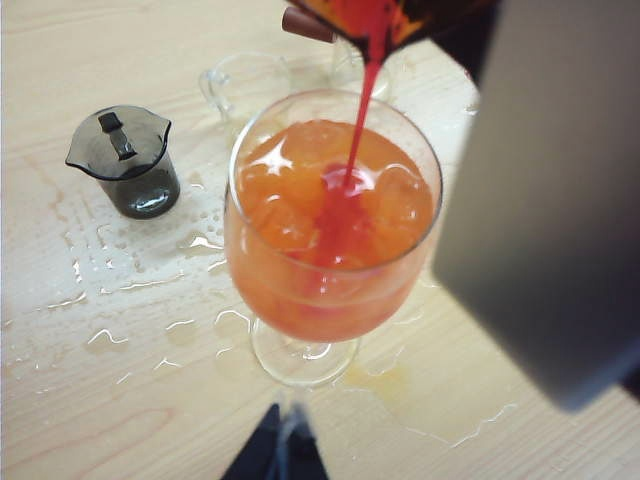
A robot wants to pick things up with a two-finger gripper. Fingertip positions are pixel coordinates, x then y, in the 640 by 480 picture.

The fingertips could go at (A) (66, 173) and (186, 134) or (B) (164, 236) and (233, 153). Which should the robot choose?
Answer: A

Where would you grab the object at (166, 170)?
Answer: [[68, 192], [193, 141]]

